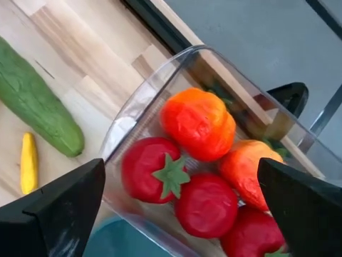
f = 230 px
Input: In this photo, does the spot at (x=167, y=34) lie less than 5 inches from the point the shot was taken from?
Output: No.
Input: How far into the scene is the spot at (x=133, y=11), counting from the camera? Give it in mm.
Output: 293
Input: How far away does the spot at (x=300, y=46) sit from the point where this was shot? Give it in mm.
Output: 1400
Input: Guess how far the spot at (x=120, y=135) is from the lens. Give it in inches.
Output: 6.9
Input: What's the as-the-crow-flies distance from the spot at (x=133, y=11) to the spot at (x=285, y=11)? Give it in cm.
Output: 142.8
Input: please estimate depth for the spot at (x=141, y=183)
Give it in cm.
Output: 21.4
